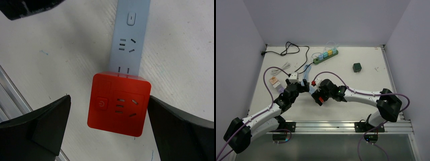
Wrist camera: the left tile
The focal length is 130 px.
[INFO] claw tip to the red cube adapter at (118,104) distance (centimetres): 2.0
